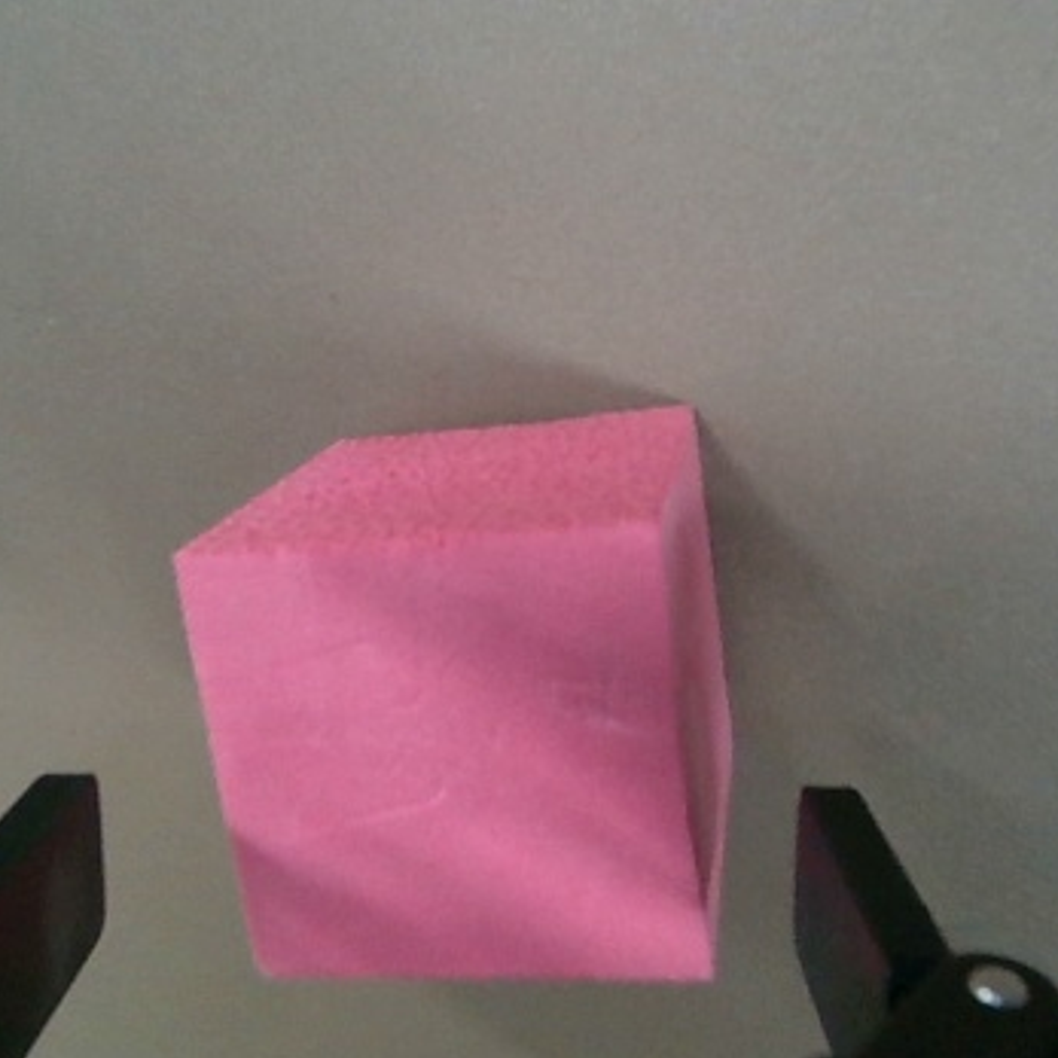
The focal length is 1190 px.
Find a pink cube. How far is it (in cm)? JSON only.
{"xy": [458, 660], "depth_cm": 13.9}
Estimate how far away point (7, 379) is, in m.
0.210
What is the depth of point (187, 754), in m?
0.221
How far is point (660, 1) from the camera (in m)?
0.175
